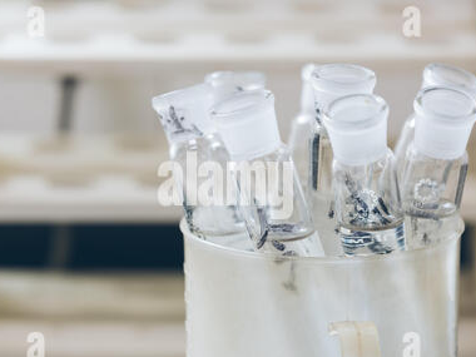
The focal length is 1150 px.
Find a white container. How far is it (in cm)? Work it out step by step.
Position in the image: (321, 312)
Endpoints: (188, 312), (456, 312)
Span in the image = 456 - 188 = 268 px
True span: about 10.9 cm
Distance from the camera = focal length * true span / span in the image = 1150 * 10.9 / 268 = 46.8 cm
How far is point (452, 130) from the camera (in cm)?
45.2
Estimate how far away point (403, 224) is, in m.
0.481
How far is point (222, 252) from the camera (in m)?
0.469
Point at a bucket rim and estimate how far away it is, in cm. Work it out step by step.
Position in the image: (325, 259)
Endpoints: (184, 244), (460, 237)
Span in the image = sqrt((460 - 184)^2 + (244 - 237)^2) = 276 px
True span: about 10.8 cm
Distance from the camera = focal length * true span / span in the image = 1150 * 10.8 / 276 = 45.0 cm
